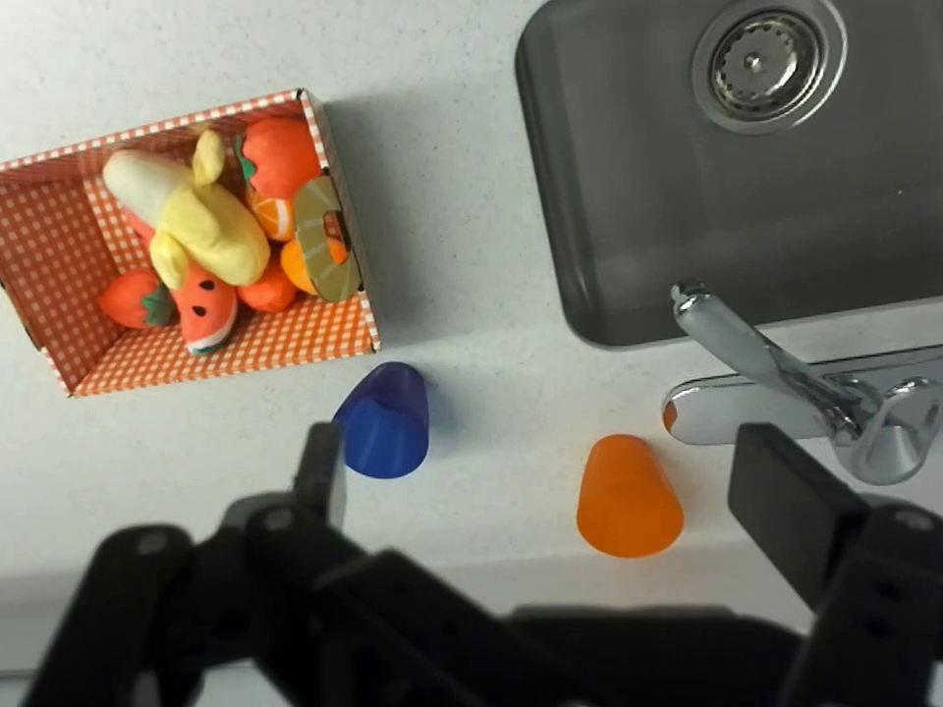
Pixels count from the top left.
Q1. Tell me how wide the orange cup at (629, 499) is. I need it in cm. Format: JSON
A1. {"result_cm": 7.3}

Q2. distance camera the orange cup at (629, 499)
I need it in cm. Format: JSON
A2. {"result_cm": 53.8}

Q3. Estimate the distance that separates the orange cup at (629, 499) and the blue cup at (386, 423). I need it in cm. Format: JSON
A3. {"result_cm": 20.7}

